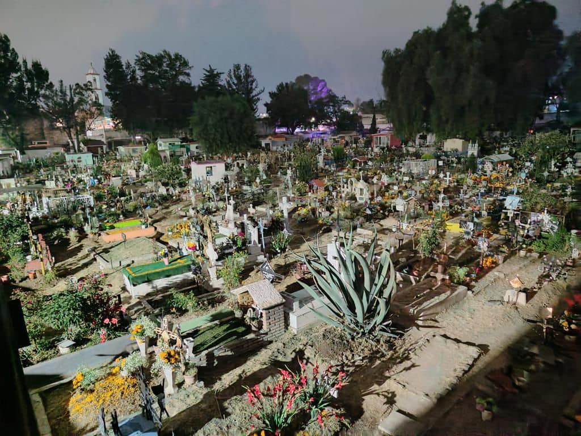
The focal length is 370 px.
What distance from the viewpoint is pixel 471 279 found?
7078 millimetres

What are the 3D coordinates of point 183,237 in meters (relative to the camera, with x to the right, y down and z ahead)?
(-2.65, 0.47, 9.27)

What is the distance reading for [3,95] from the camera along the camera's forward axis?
1.42 m

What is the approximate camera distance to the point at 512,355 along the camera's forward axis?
455cm

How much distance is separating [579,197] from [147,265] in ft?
25.8

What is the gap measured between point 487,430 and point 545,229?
24.4 feet

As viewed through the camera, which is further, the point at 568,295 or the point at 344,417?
the point at 344,417

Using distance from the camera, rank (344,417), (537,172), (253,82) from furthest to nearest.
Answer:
(253,82), (537,172), (344,417)

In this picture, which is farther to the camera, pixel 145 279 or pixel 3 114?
pixel 145 279

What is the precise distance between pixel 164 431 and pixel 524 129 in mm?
3831

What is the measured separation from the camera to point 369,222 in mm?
11547

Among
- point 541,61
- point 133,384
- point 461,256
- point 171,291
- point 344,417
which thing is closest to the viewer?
point 541,61

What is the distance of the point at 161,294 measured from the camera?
7.14m

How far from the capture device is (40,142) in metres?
2.67

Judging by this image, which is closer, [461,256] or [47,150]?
[461,256]

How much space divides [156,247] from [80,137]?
29.3 meters

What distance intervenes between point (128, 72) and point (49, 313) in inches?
1601

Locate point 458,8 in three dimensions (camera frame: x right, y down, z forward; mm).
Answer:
(1942, -2420, 4316)

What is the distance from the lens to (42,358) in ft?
16.7

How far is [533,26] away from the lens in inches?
44.8

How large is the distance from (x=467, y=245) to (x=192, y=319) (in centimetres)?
669

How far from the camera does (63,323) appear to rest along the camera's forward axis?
17.4ft

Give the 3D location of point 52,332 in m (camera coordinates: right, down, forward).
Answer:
(-3.77, 1.81, 5.92)
